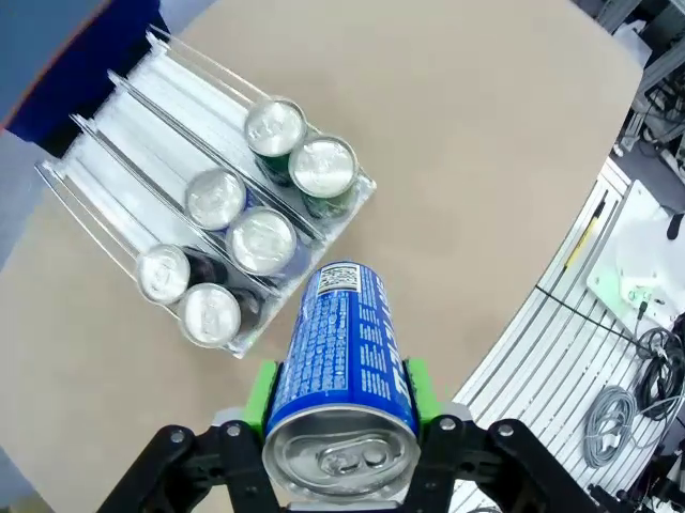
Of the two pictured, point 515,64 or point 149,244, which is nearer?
point 149,244

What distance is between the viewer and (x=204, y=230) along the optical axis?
0.944 ft

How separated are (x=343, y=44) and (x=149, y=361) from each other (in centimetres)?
46.9

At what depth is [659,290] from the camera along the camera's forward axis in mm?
479

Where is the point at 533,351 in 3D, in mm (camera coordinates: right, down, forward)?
(302, 146, 552)

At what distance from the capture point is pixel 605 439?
20.93 inches

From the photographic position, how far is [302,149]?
0.958ft

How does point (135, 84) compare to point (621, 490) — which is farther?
point (621, 490)

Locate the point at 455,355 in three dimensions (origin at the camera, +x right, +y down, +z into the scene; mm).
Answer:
(127, 110, 419)

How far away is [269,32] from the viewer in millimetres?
452

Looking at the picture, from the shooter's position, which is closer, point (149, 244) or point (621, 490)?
point (149, 244)

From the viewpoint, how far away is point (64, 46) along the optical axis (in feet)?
0.71

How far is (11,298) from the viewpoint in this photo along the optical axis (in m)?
0.42

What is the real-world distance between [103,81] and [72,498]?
0.62m

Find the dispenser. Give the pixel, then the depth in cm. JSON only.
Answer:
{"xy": [130, 133], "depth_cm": 43.5}

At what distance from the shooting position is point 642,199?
569mm

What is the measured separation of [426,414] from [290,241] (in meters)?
0.20

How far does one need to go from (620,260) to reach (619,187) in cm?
14.7
